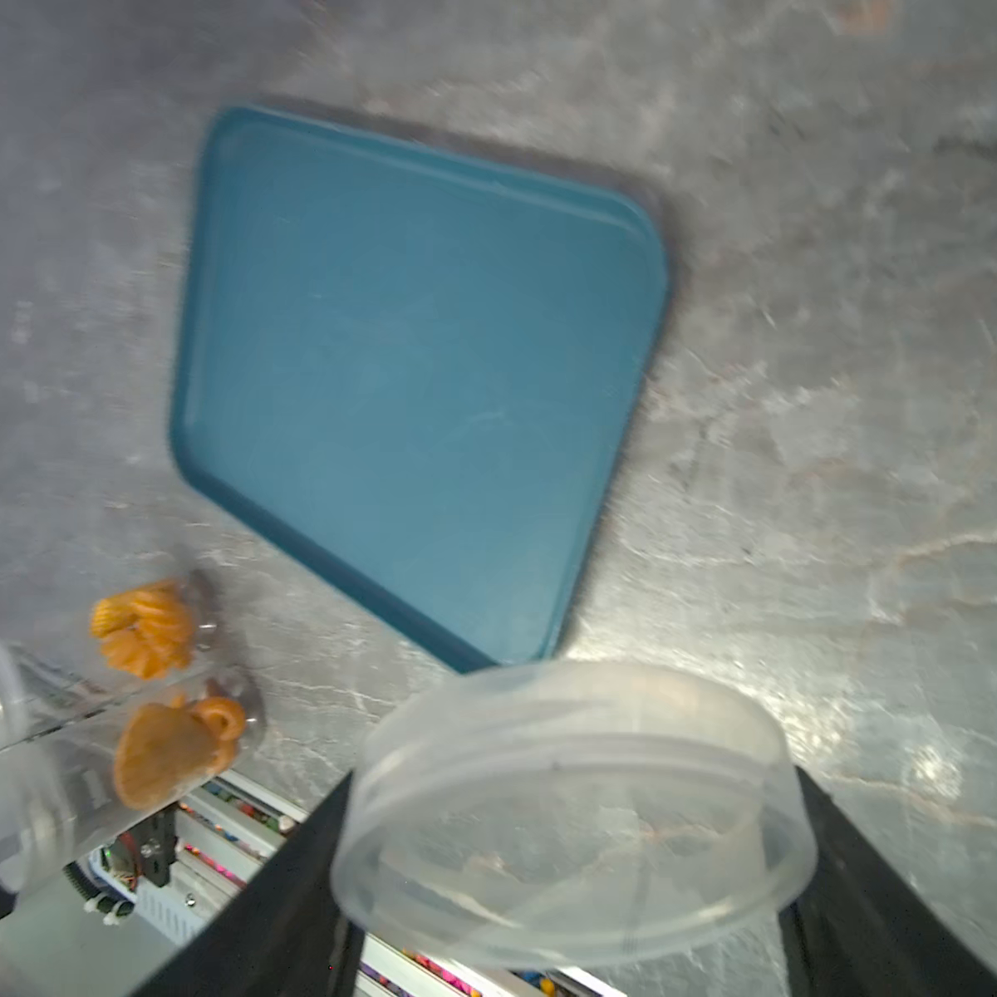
axial distance tip to the blue tray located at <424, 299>	22.9 cm
the blue tray left or right of hand	left
Cam view up-or-down from the gripper's centerline for the blue tray	up
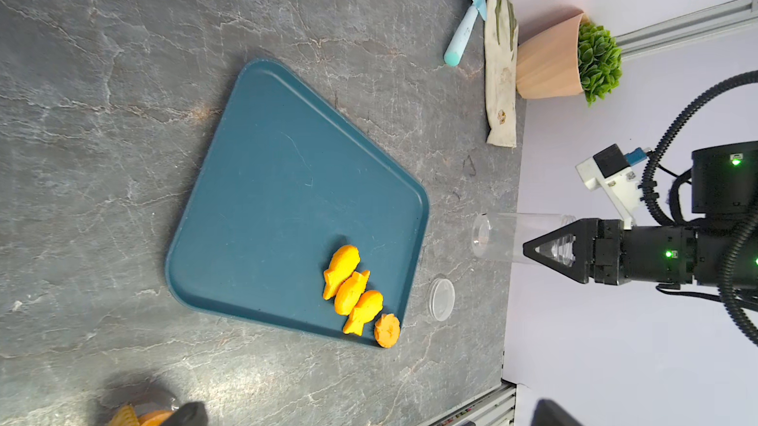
axial distance tip to the blue tray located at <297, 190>	25.5 cm
the blue tray left or right of hand	left
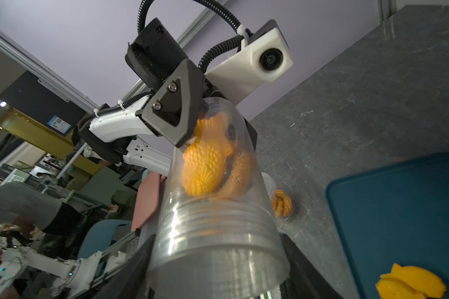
axial distance tip to the orange fish located at <205, 155>	2.7 cm
the blue tray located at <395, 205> left or right of hand	right
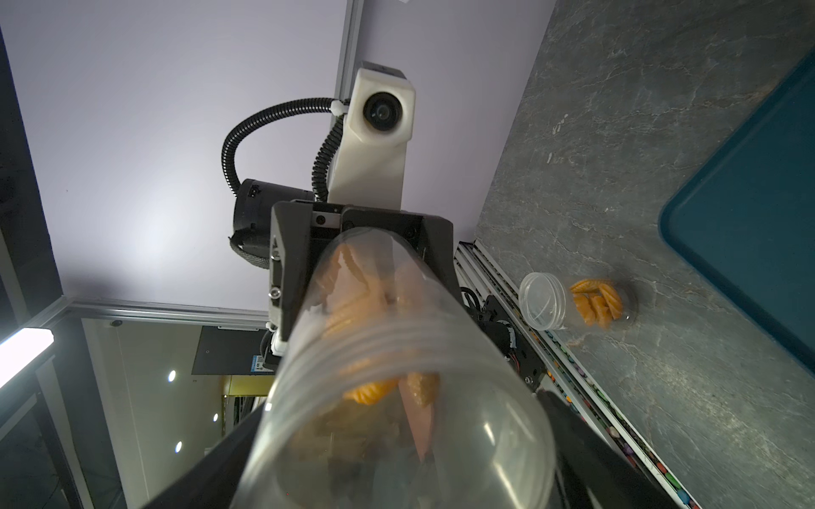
axial distance tip to the blue tray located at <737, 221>	19.2 cm
the blue tray left or right of hand	right
